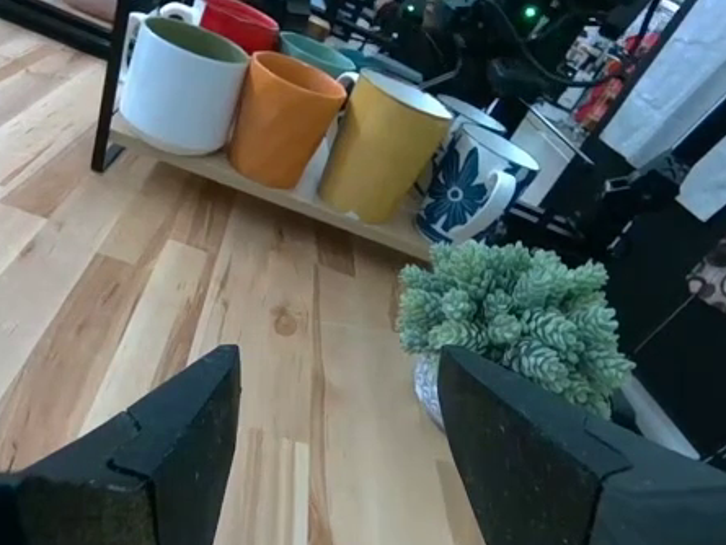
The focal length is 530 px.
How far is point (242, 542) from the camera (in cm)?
26.9
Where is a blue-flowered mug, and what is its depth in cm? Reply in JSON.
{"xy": [485, 170], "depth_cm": 47.1}
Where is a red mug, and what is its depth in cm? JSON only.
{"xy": [221, 13], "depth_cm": 51.4}
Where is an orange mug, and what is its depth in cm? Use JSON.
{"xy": [292, 97], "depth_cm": 43.3}
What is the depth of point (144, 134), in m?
0.459
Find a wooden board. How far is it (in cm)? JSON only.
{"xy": [395, 234], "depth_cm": 52.1}
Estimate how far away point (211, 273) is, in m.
0.434
